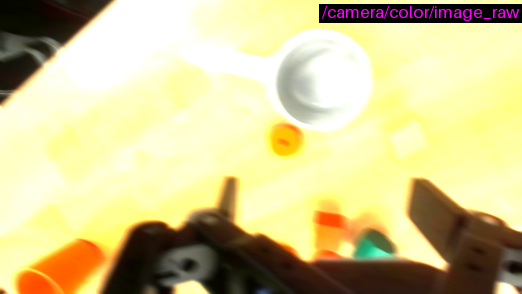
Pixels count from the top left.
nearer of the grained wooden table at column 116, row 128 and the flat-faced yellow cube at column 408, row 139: The flat-faced yellow cube.
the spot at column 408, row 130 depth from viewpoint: 11.6 inches.
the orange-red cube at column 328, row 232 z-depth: 13.8 inches.
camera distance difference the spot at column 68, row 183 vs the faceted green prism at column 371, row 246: 4.7 inches.
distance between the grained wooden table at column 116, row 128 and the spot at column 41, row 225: 9.0 inches.
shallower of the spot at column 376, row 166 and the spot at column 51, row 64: The spot at column 376, row 166.
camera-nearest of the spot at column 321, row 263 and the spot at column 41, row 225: The spot at column 321, row 263.
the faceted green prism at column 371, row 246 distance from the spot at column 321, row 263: 10.7 inches.
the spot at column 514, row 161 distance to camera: 12.3 inches.
